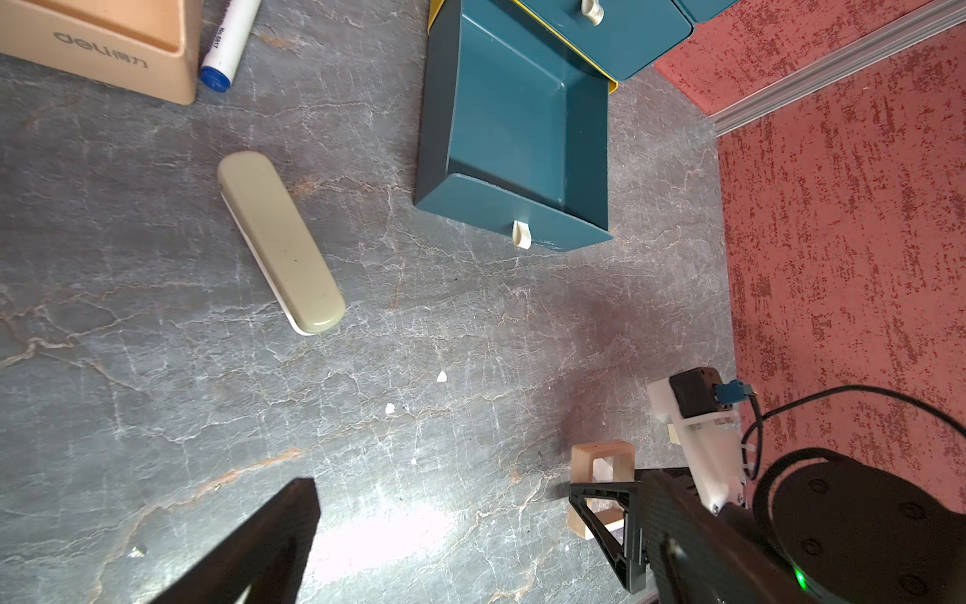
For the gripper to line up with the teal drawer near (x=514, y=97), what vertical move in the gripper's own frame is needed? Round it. 11 cm up
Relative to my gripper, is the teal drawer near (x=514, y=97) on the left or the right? right
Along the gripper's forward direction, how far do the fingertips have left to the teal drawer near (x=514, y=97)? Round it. 35 cm
